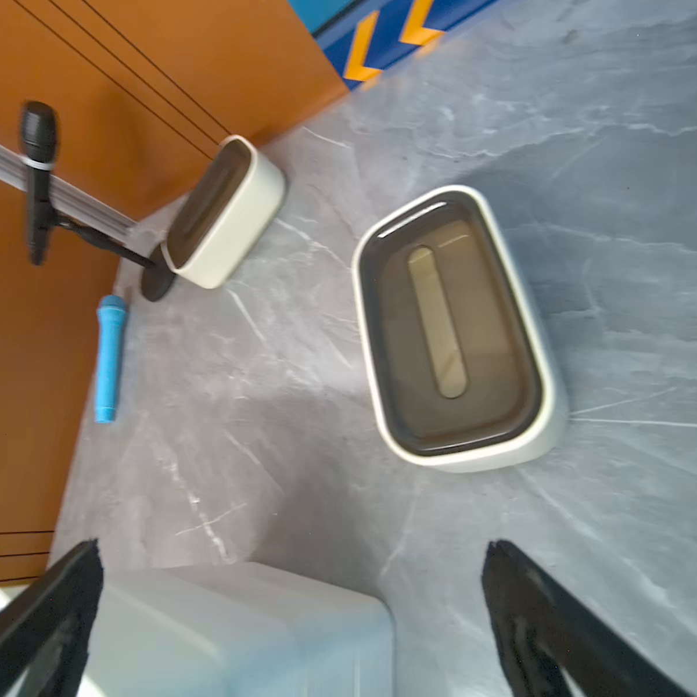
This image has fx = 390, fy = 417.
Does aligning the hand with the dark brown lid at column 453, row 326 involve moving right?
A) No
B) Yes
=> B
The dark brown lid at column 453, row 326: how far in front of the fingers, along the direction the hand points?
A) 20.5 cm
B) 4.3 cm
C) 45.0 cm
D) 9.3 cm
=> A
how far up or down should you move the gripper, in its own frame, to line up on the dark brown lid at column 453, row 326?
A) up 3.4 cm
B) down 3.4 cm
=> B
